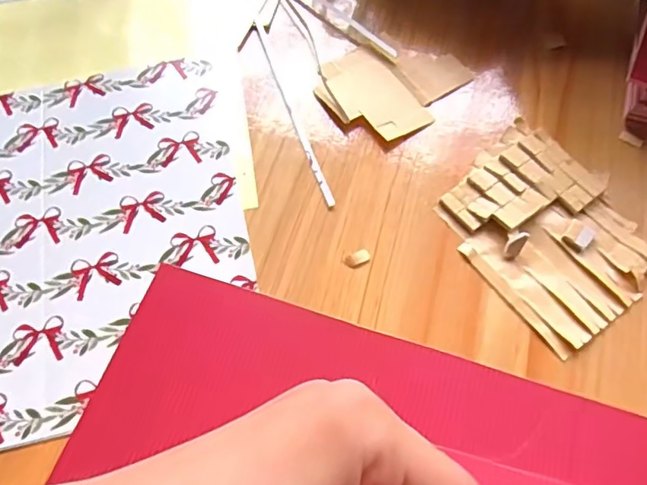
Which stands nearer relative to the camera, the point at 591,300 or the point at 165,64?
the point at 591,300

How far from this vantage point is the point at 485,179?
23.6cm

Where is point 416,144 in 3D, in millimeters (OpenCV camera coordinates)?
(44, -46, 252)

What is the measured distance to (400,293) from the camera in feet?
0.719

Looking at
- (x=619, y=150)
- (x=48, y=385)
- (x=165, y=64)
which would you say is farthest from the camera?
(x=165, y=64)

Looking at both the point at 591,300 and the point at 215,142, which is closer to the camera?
the point at 591,300

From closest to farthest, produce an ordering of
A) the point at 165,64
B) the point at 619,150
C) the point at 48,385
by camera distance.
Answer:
the point at 48,385, the point at 619,150, the point at 165,64

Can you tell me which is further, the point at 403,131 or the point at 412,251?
the point at 403,131

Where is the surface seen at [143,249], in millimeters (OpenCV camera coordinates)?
(-77, 3, 230)

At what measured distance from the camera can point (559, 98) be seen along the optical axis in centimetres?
26.4

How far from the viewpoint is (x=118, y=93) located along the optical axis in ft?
0.876

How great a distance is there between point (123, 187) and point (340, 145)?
0.331ft

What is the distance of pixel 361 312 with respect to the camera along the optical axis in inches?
8.50

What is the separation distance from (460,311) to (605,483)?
76 millimetres

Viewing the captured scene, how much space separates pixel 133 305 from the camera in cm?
21.8

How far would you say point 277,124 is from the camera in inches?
10.17

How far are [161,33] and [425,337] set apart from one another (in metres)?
0.208

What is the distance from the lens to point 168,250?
229 millimetres

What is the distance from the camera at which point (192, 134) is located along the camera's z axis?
25.5 cm

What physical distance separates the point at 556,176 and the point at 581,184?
0.012m

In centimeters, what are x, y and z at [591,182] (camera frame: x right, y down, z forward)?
(11.8, -2.7, 23.7)
